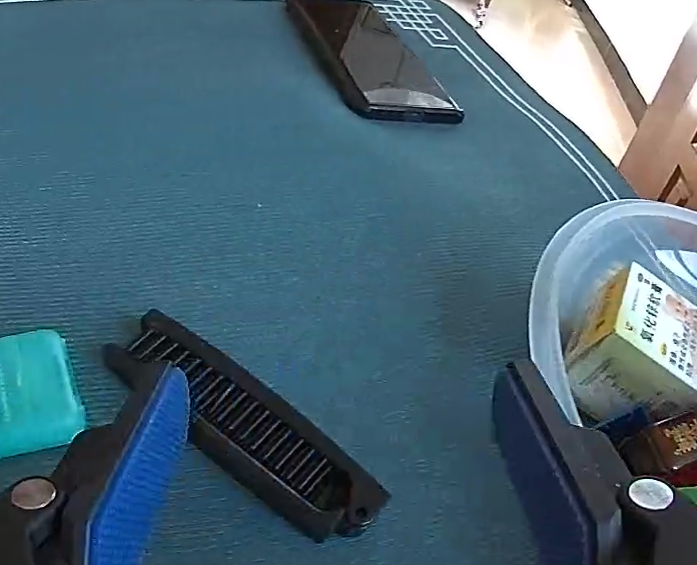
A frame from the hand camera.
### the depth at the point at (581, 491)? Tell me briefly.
Estimated at 7.9 cm.

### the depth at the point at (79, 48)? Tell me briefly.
Estimated at 32.5 cm.

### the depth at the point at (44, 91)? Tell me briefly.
Estimated at 29.0 cm.

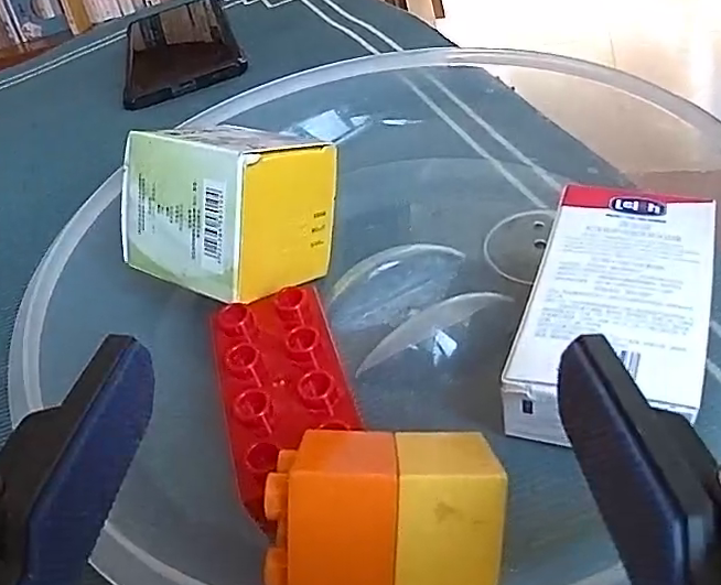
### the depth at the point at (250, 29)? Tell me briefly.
Estimated at 43.1 cm.

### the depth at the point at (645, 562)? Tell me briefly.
Estimated at 7.6 cm.

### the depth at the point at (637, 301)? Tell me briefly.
Estimated at 15.3 cm.

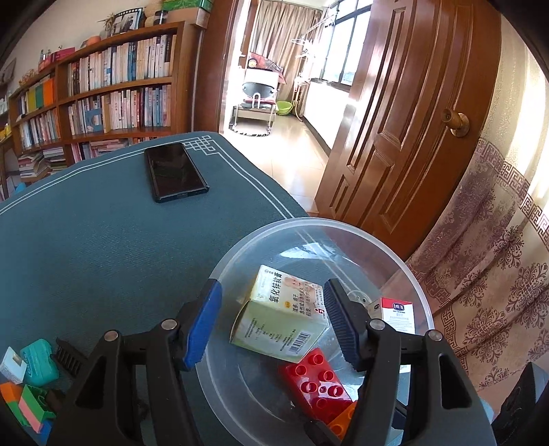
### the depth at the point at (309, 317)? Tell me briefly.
Estimated at 11.1 cm.

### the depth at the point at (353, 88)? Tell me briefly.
Estimated at 100.0 cm.

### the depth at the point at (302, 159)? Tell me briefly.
Estimated at 232.2 cm.

